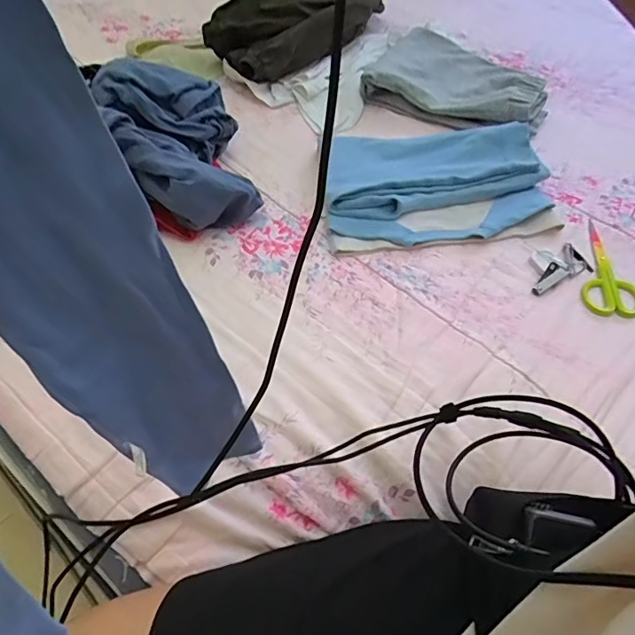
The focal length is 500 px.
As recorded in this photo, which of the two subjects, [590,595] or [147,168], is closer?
[590,595]

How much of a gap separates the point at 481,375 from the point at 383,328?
0.13 meters

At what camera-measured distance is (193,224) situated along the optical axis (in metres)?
0.68

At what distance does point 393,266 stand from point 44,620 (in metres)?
0.52

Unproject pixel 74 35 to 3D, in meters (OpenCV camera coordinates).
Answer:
(-0.479, -0.556, 0.992)

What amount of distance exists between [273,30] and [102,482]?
778mm

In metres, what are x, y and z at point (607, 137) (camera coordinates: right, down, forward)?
(0.512, -0.318, 0.885)

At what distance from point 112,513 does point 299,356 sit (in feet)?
0.85

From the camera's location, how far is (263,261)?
26.73 inches

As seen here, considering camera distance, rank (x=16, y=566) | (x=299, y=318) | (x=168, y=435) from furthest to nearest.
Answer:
1. (x=16, y=566)
2. (x=299, y=318)
3. (x=168, y=435)

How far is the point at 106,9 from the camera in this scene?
1.03 meters

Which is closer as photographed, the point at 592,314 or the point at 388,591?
the point at 388,591

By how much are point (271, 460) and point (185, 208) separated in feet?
1.13

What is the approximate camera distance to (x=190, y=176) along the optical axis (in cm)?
63.6

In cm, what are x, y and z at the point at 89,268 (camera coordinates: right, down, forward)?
(-13.9, -3.0, 30.7)

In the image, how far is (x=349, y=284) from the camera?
65.8 centimetres

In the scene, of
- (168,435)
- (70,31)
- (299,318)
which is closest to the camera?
(168,435)

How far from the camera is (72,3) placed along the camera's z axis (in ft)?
3.37

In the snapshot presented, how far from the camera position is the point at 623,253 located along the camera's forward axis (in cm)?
69.9

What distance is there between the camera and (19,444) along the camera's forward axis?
1.832ft

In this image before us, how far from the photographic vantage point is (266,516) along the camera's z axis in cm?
51.8

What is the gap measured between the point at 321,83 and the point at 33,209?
0.72 m

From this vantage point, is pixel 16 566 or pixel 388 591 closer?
pixel 388 591
